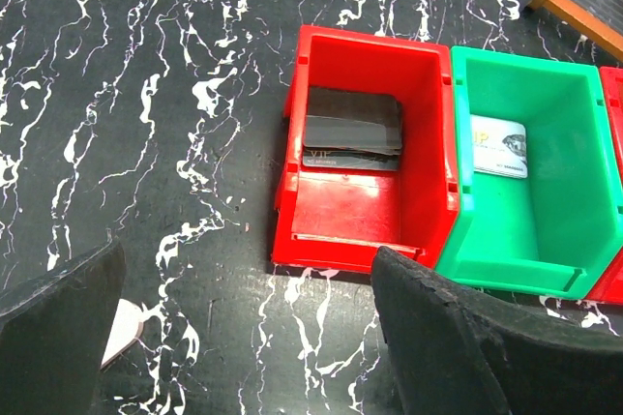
If a zoomed-in crop is centered on the silvery grey card at <499, 146> and I want it on the dark card at <352, 133> instead, which way do I slide the crop, right or left? -> left
If x increases rightward in the image, is the image x of the silvery grey card at <499, 146> minus the image x of the dark card at <352, 133> positive or negative? -> positive
